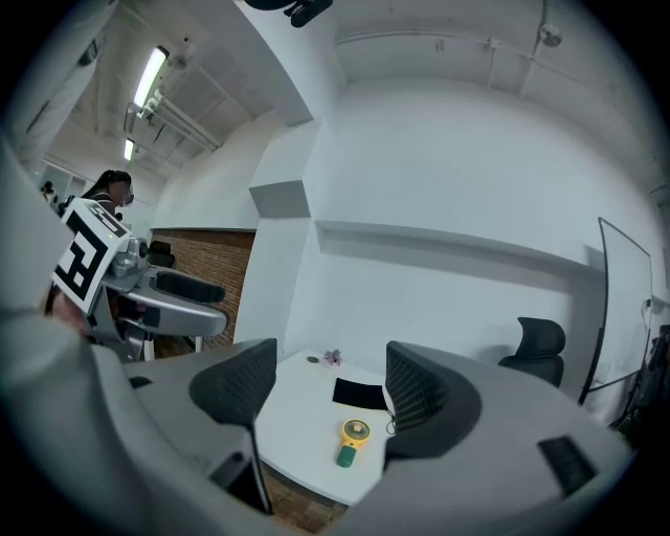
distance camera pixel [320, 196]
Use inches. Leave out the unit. 34.3
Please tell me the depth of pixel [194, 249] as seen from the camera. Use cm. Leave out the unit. 170.7
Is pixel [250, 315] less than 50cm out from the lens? no
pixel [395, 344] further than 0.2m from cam no
